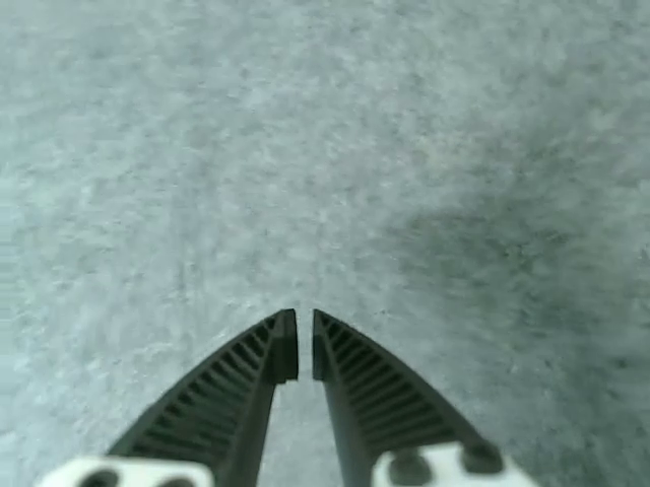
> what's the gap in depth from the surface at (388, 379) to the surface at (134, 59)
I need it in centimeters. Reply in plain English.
The surface at (134, 59) is 14.8 centimetres farther back.
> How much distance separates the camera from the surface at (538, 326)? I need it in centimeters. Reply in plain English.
That's 20.5 centimetres.
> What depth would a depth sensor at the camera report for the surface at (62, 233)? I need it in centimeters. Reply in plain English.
That's 23.9 centimetres.
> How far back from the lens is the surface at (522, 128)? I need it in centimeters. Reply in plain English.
Depth: 21.6 centimetres.
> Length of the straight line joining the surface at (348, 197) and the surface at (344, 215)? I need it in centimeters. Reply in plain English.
About 0.9 centimetres, straight-line.
